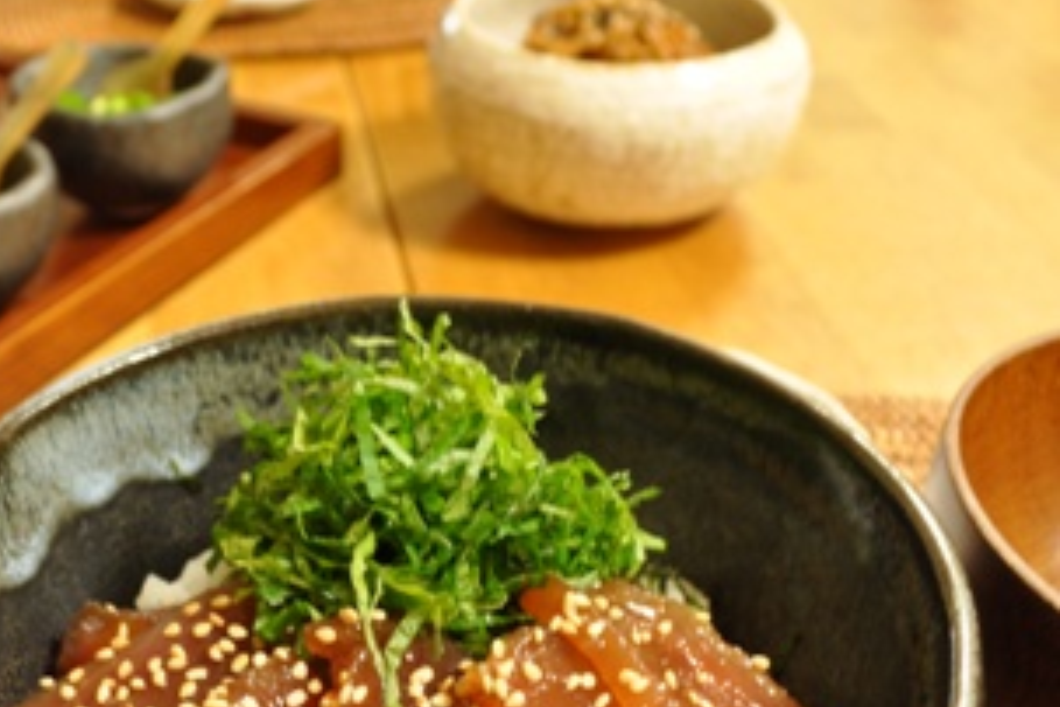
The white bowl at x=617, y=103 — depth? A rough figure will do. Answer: The image puts the white bowl at x=617, y=103 at a depth of 0.71 metres.
